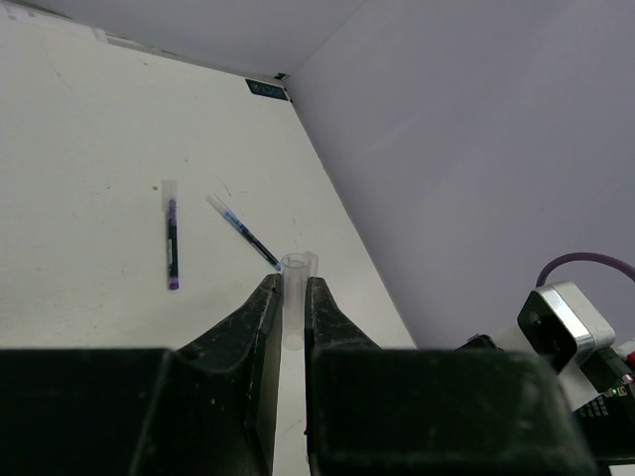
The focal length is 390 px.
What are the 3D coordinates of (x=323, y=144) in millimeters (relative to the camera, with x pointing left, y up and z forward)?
(-30, 209, 836)

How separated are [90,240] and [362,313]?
42.8 cm

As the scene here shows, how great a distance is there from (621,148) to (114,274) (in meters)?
0.69

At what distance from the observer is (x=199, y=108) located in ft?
1.92

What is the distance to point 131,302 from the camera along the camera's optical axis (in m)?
0.39

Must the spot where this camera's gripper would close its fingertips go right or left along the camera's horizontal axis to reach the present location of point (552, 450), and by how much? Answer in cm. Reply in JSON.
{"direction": "right", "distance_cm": 2.4}

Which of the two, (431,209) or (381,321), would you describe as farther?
(431,209)

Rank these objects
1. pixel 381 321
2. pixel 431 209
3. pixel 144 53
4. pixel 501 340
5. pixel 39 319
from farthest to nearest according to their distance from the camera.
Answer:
pixel 431 209
pixel 381 321
pixel 144 53
pixel 39 319
pixel 501 340

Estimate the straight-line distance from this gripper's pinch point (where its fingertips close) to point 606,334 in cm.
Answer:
17.5

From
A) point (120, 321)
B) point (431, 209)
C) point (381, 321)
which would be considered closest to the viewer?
point (120, 321)

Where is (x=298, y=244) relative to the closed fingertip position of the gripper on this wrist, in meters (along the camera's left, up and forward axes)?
(0.013, 0.012, 0.463)

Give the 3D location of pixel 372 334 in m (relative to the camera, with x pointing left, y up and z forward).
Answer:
(-0.103, -0.154, 0.645)

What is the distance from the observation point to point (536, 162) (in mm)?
621

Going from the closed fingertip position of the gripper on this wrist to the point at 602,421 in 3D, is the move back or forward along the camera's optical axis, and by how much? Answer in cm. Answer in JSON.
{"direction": "forward", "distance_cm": 10.6}

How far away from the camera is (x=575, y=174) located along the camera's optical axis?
0.59 metres

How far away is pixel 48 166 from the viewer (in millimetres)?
384

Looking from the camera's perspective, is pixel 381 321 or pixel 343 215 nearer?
pixel 381 321

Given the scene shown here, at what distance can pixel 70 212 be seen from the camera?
380mm

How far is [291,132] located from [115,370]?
0.75 metres

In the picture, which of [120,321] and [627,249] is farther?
[627,249]

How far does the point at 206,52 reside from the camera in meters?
0.67

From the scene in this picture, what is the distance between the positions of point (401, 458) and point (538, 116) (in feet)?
2.34

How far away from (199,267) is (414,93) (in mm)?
508

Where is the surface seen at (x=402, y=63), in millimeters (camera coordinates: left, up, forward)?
(-171, 329, 716)

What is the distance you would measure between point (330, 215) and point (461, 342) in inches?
13.61

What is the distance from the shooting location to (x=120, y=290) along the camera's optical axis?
38.3 cm

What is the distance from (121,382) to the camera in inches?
1.28
